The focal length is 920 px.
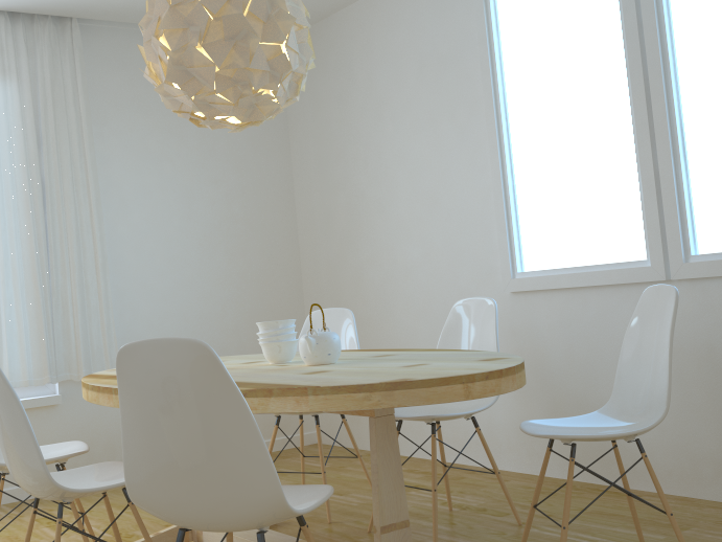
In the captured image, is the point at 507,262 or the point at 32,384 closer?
the point at 507,262

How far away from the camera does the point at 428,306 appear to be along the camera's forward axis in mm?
5167

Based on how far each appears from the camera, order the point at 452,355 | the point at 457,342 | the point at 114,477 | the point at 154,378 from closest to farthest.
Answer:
the point at 154,378, the point at 114,477, the point at 452,355, the point at 457,342

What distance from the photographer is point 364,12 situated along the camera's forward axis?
547cm

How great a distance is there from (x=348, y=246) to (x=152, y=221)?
1215 millimetres

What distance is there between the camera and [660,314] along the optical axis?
10.0 ft

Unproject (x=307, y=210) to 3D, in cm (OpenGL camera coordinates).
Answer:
(-35, 40, -608)

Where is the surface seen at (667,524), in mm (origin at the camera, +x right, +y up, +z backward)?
(1138, -943, -3548)

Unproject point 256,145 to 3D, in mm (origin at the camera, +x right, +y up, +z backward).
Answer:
(-688, 823, -6043)

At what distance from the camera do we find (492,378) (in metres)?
2.46

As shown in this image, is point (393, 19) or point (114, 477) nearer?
point (114, 477)

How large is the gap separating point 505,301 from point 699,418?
114 cm

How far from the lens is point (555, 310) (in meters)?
4.44

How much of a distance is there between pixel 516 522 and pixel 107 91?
3.43 metres

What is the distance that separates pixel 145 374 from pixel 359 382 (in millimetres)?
616

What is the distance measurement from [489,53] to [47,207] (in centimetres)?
255

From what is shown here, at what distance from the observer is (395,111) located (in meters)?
5.30

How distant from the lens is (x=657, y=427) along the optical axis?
4034mm

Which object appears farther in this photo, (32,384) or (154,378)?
(32,384)

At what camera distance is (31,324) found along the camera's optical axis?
4.97 meters

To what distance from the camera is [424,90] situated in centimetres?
508

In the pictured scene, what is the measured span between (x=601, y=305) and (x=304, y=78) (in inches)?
69.0

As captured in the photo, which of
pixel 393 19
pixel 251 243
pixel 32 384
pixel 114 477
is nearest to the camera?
pixel 114 477
